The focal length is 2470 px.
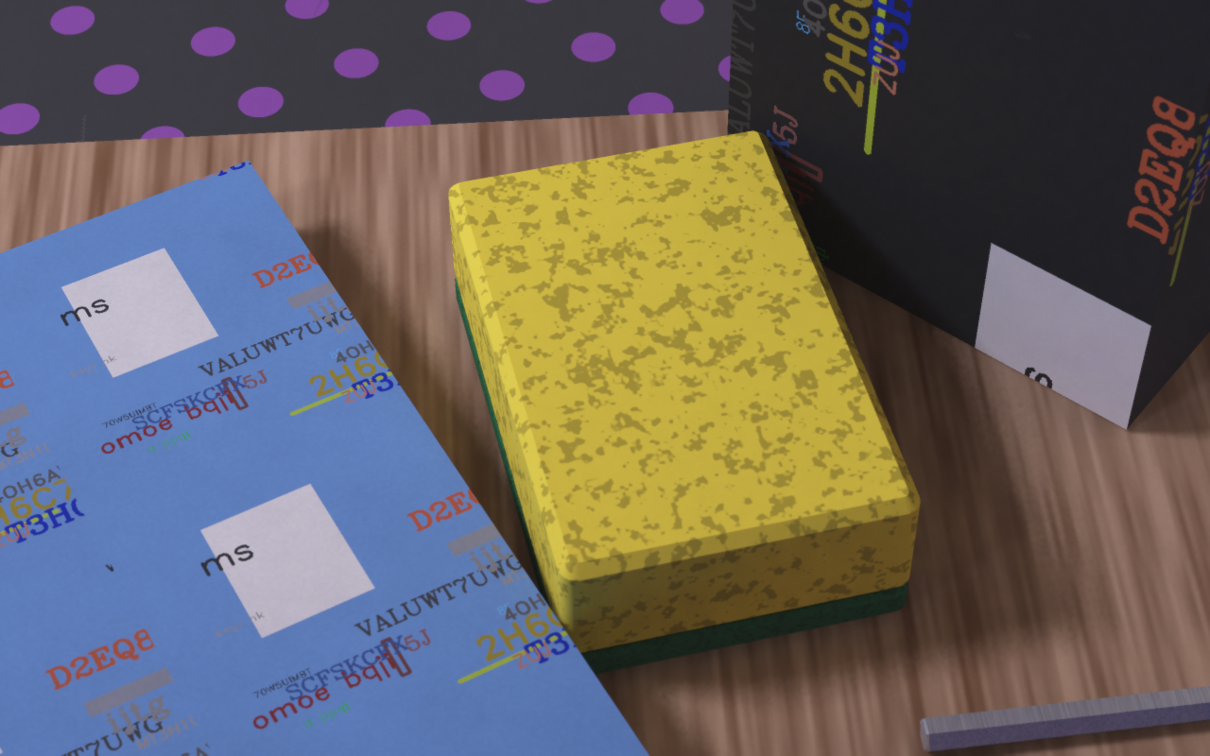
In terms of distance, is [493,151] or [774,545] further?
[493,151]

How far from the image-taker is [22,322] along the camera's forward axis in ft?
1.44

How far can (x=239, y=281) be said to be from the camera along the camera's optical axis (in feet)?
1.46

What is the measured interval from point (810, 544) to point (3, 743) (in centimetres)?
12.9

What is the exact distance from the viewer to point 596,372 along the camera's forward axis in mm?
411

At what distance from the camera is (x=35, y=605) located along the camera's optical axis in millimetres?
397

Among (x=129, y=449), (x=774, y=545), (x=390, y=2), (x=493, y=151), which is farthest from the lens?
(x=390, y=2)

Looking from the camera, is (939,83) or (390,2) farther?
(390,2)

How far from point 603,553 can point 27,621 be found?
0.306ft

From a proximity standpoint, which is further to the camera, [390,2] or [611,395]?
[390,2]

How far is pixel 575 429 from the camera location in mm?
403

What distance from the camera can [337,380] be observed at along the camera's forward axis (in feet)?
1.41

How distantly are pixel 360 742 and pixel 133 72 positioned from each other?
18.5 cm

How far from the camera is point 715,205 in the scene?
0.44 m

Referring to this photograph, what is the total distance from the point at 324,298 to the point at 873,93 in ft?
0.34

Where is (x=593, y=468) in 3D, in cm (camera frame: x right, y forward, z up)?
(-0.2, 39.8, -1.5)

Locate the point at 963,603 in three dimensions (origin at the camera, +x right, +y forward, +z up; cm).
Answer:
(6.0, 41.6, -3.8)

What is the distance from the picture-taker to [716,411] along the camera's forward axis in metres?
0.41

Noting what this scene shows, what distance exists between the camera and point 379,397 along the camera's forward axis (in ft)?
1.40

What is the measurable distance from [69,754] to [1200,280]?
0.21 metres

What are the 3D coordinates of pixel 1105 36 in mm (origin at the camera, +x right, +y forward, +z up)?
(78, 385, 53)

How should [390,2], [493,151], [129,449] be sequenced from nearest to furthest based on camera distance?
[129,449] < [493,151] < [390,2]

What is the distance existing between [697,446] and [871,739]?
0.180ft
